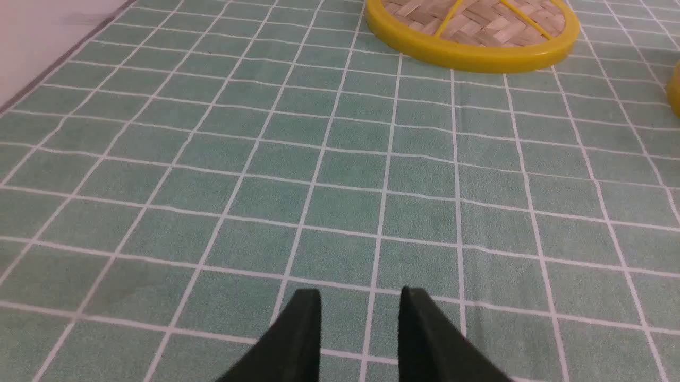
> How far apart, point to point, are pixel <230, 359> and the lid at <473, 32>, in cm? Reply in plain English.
Close to 36.4 centimeters.
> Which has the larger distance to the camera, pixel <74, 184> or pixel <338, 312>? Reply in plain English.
Pixel <74, 184> is deeper.
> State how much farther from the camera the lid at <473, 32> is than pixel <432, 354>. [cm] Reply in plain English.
Looks like 36.3 centimeters.
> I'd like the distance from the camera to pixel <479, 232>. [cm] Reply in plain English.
29.2 centimeters or so.
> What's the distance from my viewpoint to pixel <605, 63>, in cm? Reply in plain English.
About 46.1 centimeters.
